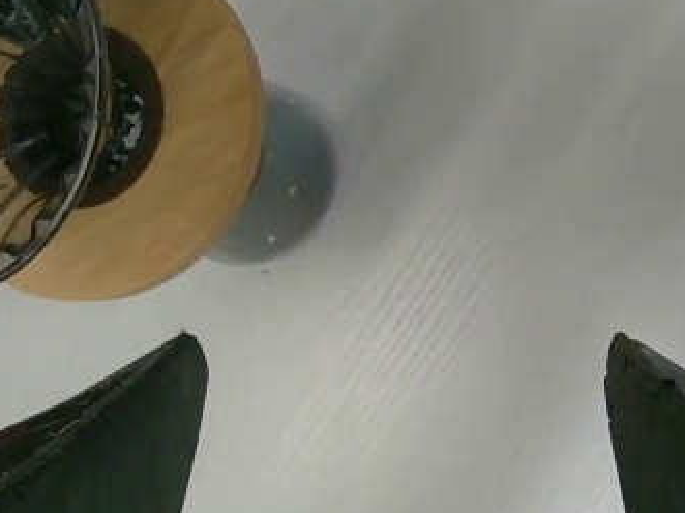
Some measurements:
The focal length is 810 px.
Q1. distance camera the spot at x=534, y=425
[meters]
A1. 0.365

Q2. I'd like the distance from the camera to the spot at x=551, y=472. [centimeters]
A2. 36.2

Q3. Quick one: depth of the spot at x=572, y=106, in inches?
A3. 14.4

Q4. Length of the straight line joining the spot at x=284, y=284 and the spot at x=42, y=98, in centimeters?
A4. 15.5

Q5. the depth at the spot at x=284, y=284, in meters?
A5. 0.401

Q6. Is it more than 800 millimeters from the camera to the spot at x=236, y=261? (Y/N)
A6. N

